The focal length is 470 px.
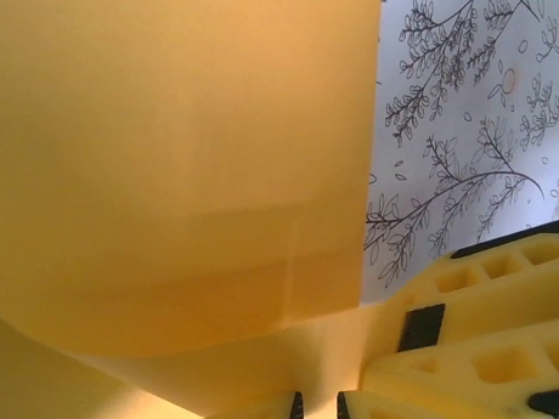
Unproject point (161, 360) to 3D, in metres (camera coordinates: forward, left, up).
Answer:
(0.100, 0.025, -0.032)

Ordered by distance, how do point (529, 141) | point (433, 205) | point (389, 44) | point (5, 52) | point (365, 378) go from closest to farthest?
point (5, 52)
point (365, 378)
point (389, 44)
point (433, 205)
point (529, 141)

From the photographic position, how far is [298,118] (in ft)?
0.357

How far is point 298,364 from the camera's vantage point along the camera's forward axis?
0.350 feet

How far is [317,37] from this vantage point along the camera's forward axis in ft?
0.350

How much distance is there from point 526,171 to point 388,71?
10.8cm

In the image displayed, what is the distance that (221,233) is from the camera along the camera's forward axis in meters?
0.103

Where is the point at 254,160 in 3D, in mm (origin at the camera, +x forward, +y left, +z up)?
(104, 5, 10)

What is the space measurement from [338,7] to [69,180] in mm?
69

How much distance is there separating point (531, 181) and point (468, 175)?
58 mm

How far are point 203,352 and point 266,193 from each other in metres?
0.039

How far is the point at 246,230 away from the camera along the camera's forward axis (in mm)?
107

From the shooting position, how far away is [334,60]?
0.367 ft

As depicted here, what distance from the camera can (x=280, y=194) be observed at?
11.1 centimetres

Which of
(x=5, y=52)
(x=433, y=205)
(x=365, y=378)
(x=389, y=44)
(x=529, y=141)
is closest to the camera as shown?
(x=5, y=52)

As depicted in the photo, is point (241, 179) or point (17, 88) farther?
point (241, 179)

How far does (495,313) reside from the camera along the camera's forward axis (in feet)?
0.361

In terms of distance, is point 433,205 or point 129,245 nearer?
point 129,245

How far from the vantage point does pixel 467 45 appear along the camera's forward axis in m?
0.145

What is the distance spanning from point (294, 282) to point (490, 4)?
10.8 centimetres

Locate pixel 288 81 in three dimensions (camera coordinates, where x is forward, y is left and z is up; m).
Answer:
(0.105, -0.002, 0.028)

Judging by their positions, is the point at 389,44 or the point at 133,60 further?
the point at 389,44

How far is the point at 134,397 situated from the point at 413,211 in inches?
3.79
